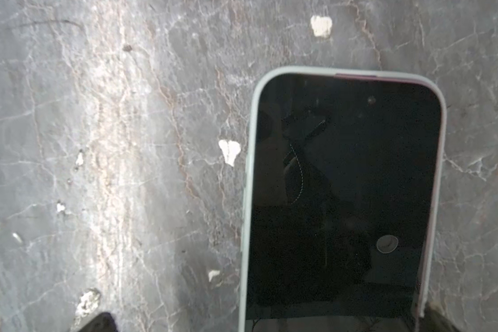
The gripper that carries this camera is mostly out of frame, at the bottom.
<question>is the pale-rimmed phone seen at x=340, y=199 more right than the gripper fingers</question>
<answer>yes</answer>
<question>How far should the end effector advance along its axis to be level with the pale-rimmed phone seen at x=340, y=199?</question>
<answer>3.7 centimetres</answer>
